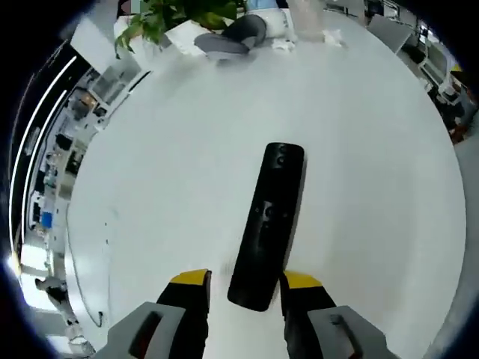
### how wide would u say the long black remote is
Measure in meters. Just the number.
0.04

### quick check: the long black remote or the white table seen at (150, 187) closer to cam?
long black remote

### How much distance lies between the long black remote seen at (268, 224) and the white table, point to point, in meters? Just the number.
0.17

